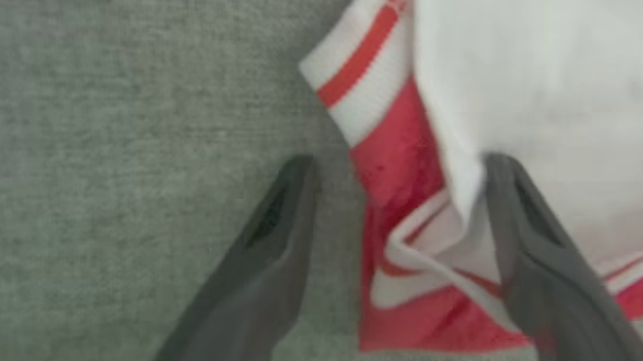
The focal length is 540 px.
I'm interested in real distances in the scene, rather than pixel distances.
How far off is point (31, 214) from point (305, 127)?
46 mm

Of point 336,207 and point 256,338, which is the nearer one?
point 256,338

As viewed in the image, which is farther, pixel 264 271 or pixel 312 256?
pixel 312 256

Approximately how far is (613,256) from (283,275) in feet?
0.235

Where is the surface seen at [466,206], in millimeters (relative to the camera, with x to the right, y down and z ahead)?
(26, 5, 94)

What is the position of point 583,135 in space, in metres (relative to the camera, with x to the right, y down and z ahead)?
(0.050, -0.008, 0.096)

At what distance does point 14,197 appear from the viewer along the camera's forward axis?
88 millimetres

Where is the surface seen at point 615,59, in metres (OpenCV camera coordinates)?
(0.054, -0.022, 0.091)

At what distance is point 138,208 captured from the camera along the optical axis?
0.301 feet

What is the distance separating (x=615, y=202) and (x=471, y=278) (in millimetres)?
34

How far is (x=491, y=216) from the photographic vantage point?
0.090 metres

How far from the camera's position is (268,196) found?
8.9 cm

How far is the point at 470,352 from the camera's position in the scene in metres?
0.112

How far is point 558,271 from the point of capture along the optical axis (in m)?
0.072

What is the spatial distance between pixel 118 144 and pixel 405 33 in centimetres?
5.0

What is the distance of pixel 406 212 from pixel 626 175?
0.150 ft

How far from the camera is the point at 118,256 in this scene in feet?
0.308

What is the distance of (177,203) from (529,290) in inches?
2.28

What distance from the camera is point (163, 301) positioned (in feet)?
0.321

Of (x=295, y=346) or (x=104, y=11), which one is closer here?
(x=104, y=11)

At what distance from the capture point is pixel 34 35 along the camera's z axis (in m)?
0.081
